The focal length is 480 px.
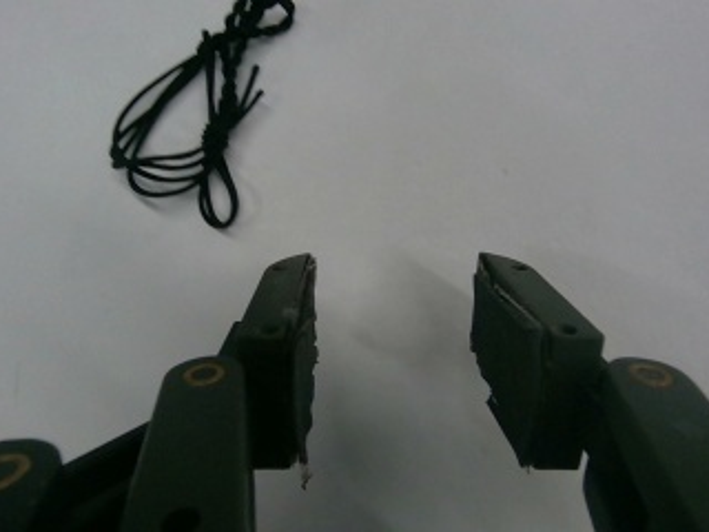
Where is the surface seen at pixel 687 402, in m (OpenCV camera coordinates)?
(0.042, 0.017, 0.061)

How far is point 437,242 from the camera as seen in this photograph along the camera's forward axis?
0.130 m

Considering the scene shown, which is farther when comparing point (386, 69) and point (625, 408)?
point (386, 69)

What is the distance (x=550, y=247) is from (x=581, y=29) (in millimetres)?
64

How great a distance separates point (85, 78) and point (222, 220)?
2.48 inches

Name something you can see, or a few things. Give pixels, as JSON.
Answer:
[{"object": "cord", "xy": [200, 123]}]

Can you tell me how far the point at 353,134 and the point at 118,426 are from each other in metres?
0.103

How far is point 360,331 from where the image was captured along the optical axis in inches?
5.03

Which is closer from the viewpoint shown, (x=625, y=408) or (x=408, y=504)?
(x=625, y=408)

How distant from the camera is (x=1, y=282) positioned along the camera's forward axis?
13.7 cm

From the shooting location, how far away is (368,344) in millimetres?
127

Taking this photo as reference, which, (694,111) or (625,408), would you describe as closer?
(625,408)

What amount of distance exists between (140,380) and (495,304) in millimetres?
97

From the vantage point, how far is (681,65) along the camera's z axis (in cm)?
13.2

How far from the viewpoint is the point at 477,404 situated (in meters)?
0.123

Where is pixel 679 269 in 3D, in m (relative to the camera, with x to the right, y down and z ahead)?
(0.084, 0.001, 0.124)

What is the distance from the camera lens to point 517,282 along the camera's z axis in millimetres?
85

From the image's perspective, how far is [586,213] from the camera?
12.8cm
